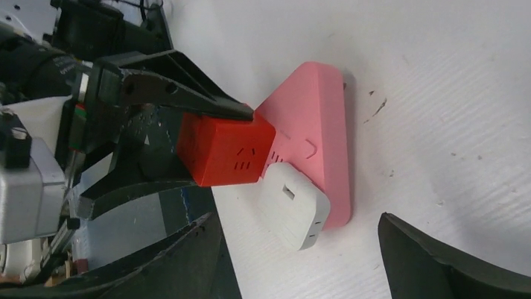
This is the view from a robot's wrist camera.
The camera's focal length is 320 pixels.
Question: Plotting raw top-origin pixel (x, y) centers on a standard y-up chart, which point sits nearer the chart's bottom, the white plug located at (294, 205) or the pink power strip located at (303, 107)?
a. the white plug
b. the pink power strip
Answer: b

Question: Printing this photo line by line beginning at the top, would the white plug located at (294, 205) start printing later than the pink power strip located at (303, 107)?
a. no
b. yes
Answer: b

